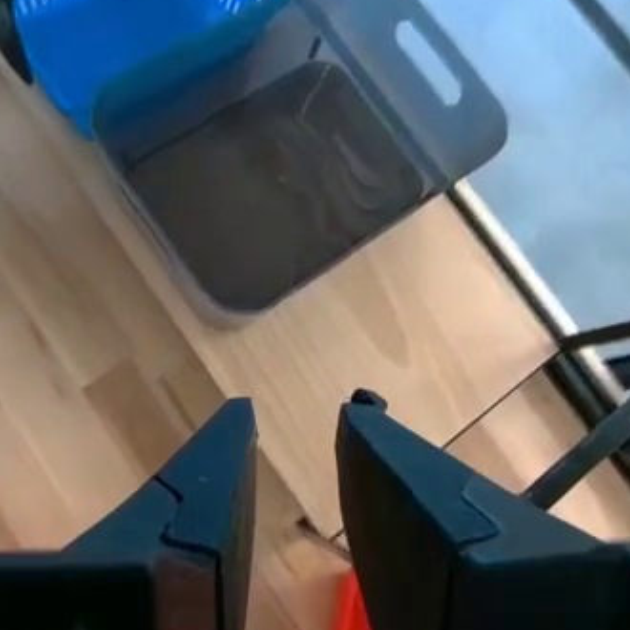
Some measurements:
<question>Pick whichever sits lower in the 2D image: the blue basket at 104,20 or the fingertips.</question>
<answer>the fingertips</answer>
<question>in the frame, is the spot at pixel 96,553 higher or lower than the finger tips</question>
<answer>lower</answer>
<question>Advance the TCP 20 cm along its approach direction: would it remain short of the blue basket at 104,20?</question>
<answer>yes</answer>
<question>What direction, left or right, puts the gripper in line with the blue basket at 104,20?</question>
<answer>left</answer>
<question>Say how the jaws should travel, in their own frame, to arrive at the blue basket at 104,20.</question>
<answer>left: 10.4 cm; up: 9.8 cm; forward: 36.3 cm</answer>
